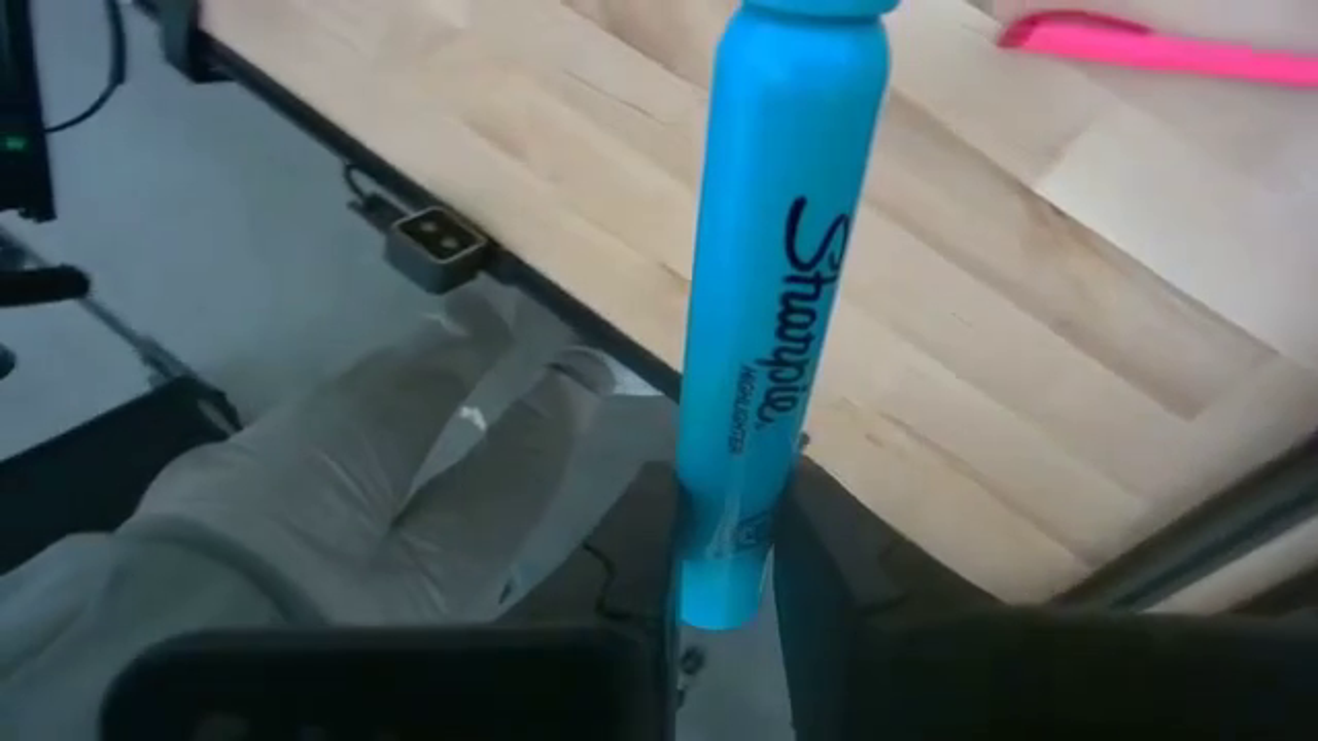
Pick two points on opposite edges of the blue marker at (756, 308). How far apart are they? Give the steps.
True span ~ 1.6 cm
Edge pixels: (693, 300), (829, 318)
Span in the image = sqrt((829 - 693)**2 + (318 - 300)**2) = 137 px
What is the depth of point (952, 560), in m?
0.398
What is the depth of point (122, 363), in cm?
215.1
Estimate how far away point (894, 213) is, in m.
0.327
